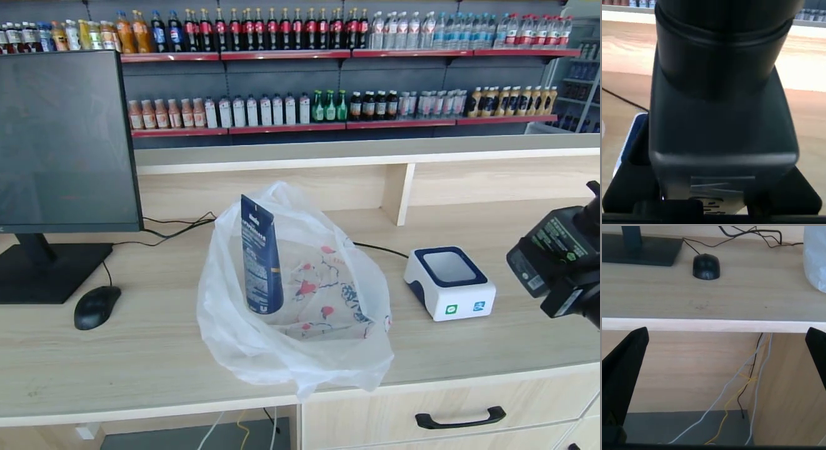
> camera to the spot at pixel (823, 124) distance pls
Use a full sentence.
From the look of it, the spot at pixel (823, 124) is 46.9 centimetres from the camera.
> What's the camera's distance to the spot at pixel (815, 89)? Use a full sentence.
The spot at pixel (815, 89) is at a depth of 59.1 centimetres.
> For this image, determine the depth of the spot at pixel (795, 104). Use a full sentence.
The camera is separated from the spot at pixel (795, 104) by 52.7 centimetres.
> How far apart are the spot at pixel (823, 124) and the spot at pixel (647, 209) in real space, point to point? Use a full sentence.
The spot at pixel (823, 124) and the spot at pixel (647, 209) are 48.0 centimetres apart.
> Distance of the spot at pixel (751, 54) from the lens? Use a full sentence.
The distance from the camera to the spot at pixel (751, 54) is 5.1 centimetres.
